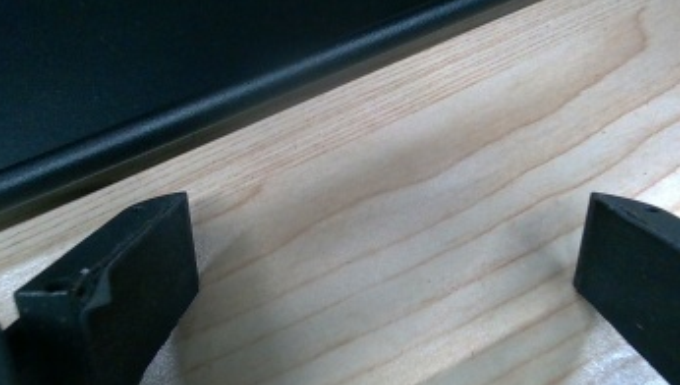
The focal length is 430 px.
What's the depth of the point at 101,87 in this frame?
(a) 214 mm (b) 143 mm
(b) 143 mm
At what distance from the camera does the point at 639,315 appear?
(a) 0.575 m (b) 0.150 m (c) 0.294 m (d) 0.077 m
(d) 0.077 m
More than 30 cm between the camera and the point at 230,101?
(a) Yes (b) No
(b) No
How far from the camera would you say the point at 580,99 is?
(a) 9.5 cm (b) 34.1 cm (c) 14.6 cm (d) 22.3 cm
(c) 14.6 cm
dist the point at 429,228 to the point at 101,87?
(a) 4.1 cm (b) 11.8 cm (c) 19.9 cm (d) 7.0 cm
(b) 11.8 cm
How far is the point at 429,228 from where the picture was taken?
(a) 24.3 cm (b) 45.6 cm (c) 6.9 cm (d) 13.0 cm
(d) 13.0 cm
